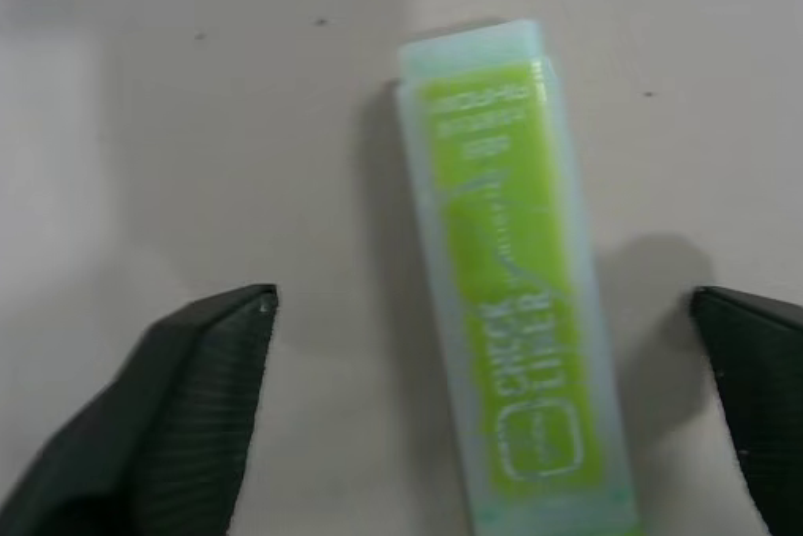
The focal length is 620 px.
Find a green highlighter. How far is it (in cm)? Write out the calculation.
Position in the image: (484, 124)
Edge pixels: (445, 351), (605, 323)
Size in the image = √((605 − 445)² + (351 − 323)²) = 162 px
True size ≈ 2.4 cm
Depth = focal length × true size / size in the image = 620 × 2.4 / 162 = 9.2 cm
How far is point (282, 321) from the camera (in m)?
0.11
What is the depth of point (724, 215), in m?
0.11
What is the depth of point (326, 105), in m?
0.11
